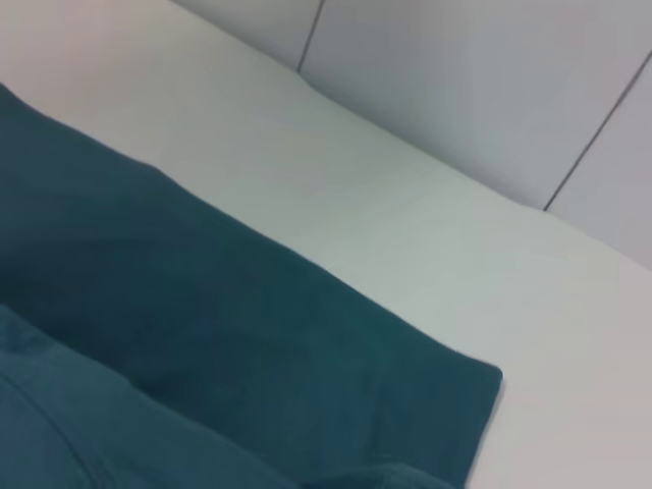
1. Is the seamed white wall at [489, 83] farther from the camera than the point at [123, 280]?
yep
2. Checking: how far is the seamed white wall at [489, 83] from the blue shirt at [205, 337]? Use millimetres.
528mm
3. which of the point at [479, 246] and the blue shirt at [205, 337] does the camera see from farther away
the point at [479, 246]
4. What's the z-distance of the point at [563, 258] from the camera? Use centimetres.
73.8cm
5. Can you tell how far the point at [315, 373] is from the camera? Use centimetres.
44.8cm
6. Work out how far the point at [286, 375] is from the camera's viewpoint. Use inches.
17.2in
